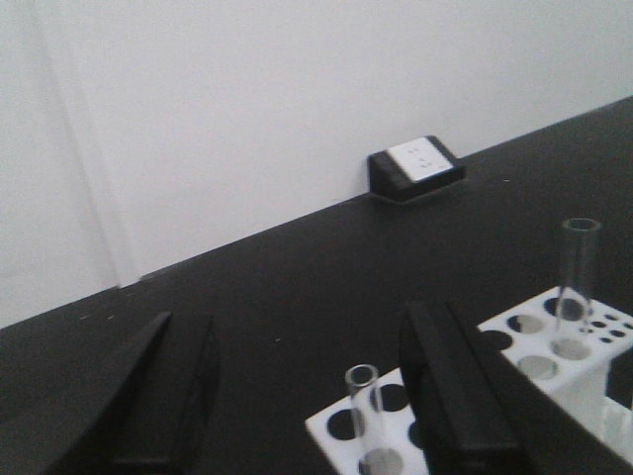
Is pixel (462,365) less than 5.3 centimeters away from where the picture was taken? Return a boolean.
false
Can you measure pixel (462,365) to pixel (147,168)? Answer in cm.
65.3 centimeters
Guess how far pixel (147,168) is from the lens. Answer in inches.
27.0 inches
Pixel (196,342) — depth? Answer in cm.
10.3 centimeters
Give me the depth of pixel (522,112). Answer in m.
1.035 meters
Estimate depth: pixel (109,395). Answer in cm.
8.1 centimeters
